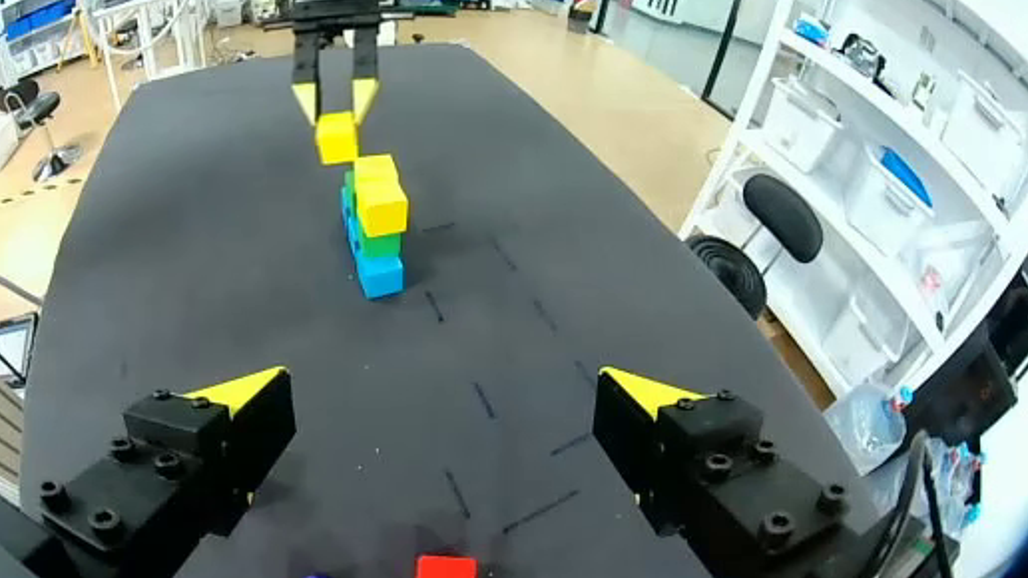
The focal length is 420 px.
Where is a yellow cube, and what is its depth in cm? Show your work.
Location: (381, 200)
Edges: (380, 181), (385, 234)
Apparent size = sqrt((385 - 380)^2 + (234 - 181)^2) = 53 px
Actual size ≈ 3.9 cm
Depth = focal length * actual size / apparent size = 420 * 3.9 / 53 = 30.9 cm
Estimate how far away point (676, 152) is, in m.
2.307
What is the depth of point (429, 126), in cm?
55.3
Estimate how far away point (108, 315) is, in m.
0.270
